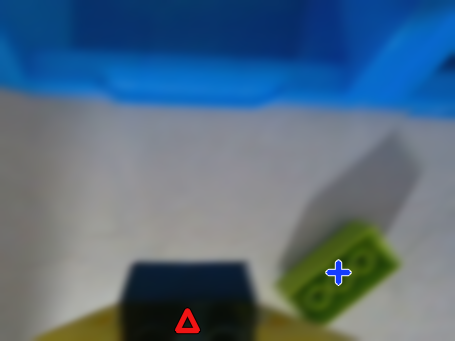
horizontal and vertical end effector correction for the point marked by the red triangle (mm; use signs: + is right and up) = (-1, 14)
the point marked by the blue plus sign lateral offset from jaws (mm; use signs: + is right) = 86
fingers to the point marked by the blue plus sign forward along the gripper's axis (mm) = 80
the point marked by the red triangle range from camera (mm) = 75
